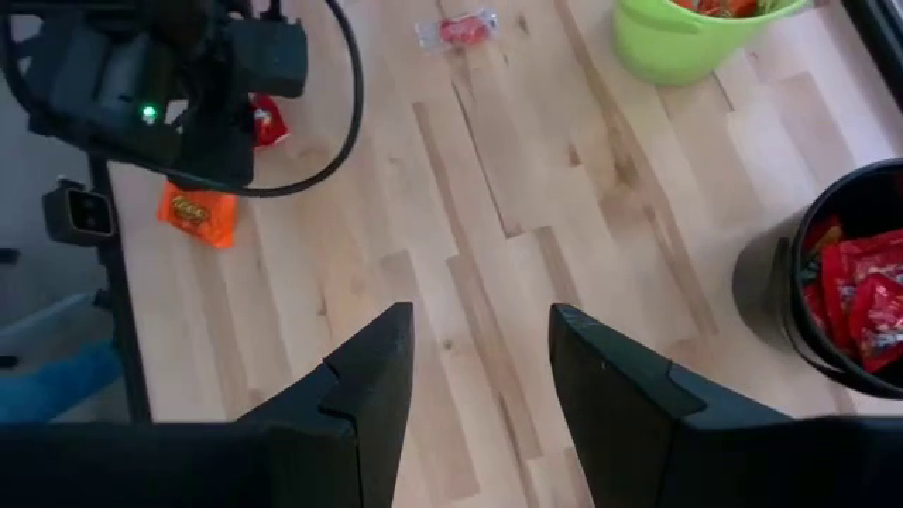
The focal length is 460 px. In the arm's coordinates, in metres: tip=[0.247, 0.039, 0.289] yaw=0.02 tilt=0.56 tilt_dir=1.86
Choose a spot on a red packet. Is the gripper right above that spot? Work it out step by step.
Red packet: pixel (876, 309)
Where the gripper would land: (519, 335)
Gap right in the image ≈ 0.240 m
Gap up in the image ≈ 0.017 m
Image right, in the arm's axes = (cos(yaw), sin(yaw)) = (cos(0.02), sin(0.02)) = (1.000, 0.020)
Image up, in the arm's axes = (-sin(yaw), cos(yaw)) = (-0.020, 1.000)
Move = gap right × image right + gap up × image up = 0.240 × (1.000, 0.020) + 0.017 × (-0.020, 1.000) = (0.240, 0.022) m
Target = tip + move = (0.247, 0.039) + (0.240, 0.022) = (0.487, 0.061) m
Length of the move = √(0.240² + 0.022²) = 0.241 m
Lined up (within 0.02 m)? 0.241 ≥ 0.02, so no
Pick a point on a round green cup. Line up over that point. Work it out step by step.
Round green cup: pixel (675, 43)
Where the gripper would land: (519, 335)
Gap right in the image ≈ 0.122 m
Gap up in the image ≈ 0.217 m
Image right, in the arm's axes = (cos(yaw), sin(yaw)) = (cos(0.02), sin(0.02)) = (1.000, 0.020)
Image up, in the arm's axes = (-sin(yaw), cos(yaw)) = (-0.020, 1.000)
Move = gap right × image right + gap up × image up = 0.122 × (1.000, 0.020) + 0.217 × (-0.020, 1.000) = (0.118, 0.219) m
Target = tip + move = (0.247, 0.039) + (0.118, 0.219) = (0.365, 0.258) m
Length of the move = √(0.118² + 0.219²) = 0.249 m
Lined up to begin with (within 0.02 m)? 0.249 ≥ 0.02, so no
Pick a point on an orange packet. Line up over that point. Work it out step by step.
Orange packet: pixel (199, 210)
Where the gripper would land: (519, 335)
Gap right in the image ≈ -0.293 m
Gap up in the image ≈ 0.114 m
Image right, in the arm's axes = (cos(yaw), sin(yaw)) = (cos(0.02), sin(0.02)) = (1.000, 0.020)
Image up, in the arm's axes = (-sin(yaw), cos(yaw)) = (-0.020, 1.000)
Move = gap right × image right + gap up × image up = -0.293 × (1.000, 0.020) + 0.114 × (-0.020, 1.000) = (-0.295, 0.108) m
Target = tip + move = (0.247, 0.039) + (-0.295, 0.108) = (-0.048, 0.147) m
Length of the move = √((-0.295)² + 0.108²) = 0.314 m
Lined up to begin with (within 0.02 m)? 0.314 ≥ 0.02, so no
